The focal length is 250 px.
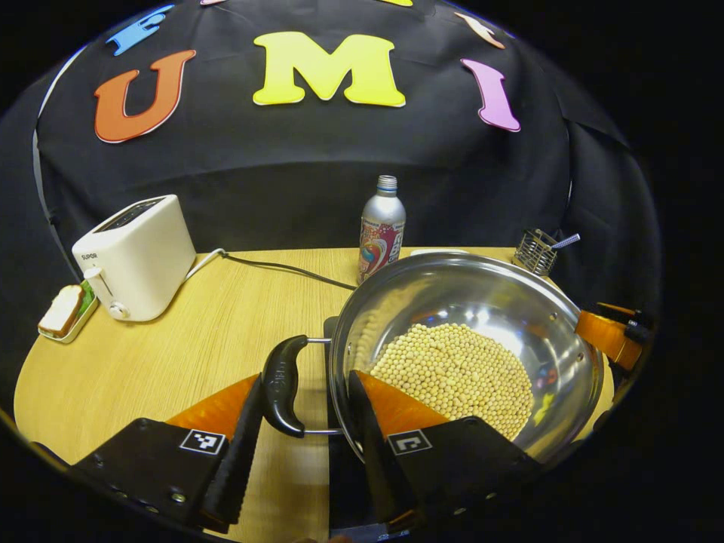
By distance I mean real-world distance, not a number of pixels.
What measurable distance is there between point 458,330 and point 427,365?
61 mm

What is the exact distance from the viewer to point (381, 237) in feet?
1.030

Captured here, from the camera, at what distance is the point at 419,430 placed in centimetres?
7.4

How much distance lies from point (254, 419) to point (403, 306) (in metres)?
0.174

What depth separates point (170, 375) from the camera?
190 mm

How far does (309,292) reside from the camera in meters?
0.352

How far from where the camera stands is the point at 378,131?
0.466 meters

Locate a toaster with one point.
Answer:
(135, 256)

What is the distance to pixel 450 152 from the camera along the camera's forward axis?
513 millimetres

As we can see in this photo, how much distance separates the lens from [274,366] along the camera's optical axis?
4.97 inches

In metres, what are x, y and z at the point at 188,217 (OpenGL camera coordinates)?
(-0.396, 0.150, -0.444)

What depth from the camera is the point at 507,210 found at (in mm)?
632

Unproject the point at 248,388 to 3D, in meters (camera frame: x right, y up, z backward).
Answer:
(-0.061, -0.075, -0.110)

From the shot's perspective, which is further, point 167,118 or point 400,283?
point 167,118

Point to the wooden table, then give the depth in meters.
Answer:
(173, 362), 0.206 meters

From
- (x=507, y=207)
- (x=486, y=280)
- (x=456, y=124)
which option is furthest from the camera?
(x=507, y=207)

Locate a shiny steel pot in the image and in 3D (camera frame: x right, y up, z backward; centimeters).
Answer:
(467, 340), at (11.3, -7.9, -22.6)

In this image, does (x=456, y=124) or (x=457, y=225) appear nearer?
(x=456, y=124)

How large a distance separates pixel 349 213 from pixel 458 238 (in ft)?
1.101

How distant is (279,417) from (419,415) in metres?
0.071
